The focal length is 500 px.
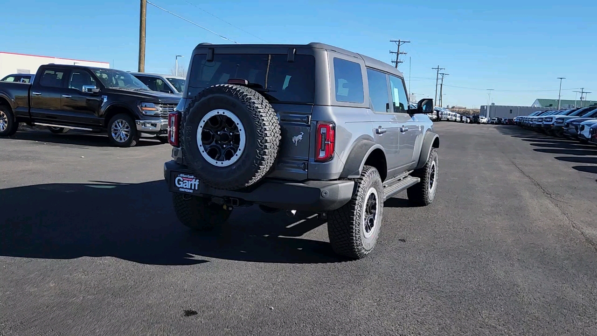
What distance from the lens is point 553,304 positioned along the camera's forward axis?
3.93 m

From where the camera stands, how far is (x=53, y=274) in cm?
419

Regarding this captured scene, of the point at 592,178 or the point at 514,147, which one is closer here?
the point at 592,178

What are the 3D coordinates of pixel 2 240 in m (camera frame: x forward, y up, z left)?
(4.98, -0.72, 2.92)

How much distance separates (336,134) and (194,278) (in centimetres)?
172

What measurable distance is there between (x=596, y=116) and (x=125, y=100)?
19654 mm

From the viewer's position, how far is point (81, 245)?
495 cm

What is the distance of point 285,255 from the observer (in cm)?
490

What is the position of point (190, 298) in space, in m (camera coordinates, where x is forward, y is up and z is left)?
(3.81, -0.99, 0.81)

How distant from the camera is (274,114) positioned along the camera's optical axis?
14.2 ft

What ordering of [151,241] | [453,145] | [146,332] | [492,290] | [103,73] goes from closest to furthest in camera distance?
[146,332] < [492,290] < [151,241] < [103,73] < [453,145]

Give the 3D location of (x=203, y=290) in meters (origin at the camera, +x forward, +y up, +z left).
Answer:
(3.99, -0.96, 0.75)

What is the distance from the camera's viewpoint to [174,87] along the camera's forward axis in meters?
19.9

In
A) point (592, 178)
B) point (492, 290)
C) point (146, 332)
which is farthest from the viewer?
point (592, 178)

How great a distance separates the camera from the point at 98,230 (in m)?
5.45

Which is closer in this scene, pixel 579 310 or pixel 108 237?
pixel 579 310

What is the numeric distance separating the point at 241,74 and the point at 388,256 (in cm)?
230

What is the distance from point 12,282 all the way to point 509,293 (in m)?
3.99

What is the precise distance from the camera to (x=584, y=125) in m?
18.2

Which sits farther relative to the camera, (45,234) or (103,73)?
(103,73)

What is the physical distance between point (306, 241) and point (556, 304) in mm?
2429

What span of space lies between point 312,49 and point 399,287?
2.23 meters

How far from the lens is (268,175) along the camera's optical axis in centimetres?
448
